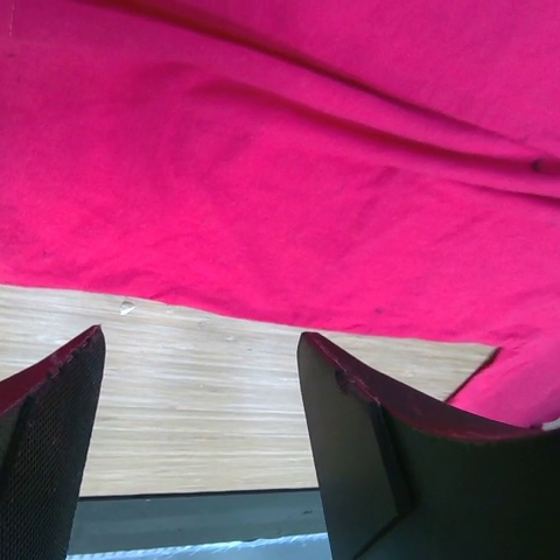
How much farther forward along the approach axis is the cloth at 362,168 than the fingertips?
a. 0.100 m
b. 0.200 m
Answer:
a.
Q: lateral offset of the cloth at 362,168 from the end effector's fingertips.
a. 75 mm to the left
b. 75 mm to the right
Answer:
b.
